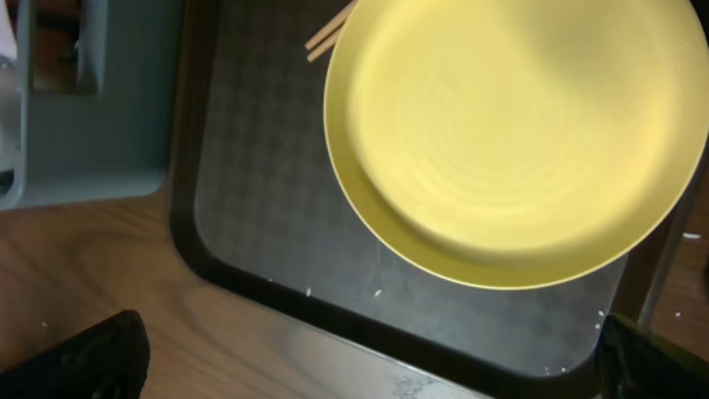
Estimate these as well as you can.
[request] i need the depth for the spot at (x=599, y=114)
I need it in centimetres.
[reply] About 22.4 centimetres from the camera.
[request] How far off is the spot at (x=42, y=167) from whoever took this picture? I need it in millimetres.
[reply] I'd estimate 249 millimetres.
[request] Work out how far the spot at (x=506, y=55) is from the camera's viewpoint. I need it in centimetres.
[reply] Estimated at 23.5 centimetres.
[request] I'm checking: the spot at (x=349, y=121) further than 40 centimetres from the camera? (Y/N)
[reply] N.
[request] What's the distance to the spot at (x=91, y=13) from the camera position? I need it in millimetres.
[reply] Its depth is about 258 millimetres.
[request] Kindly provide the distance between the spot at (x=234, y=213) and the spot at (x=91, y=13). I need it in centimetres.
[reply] The distance is about 14.6 centimetres.
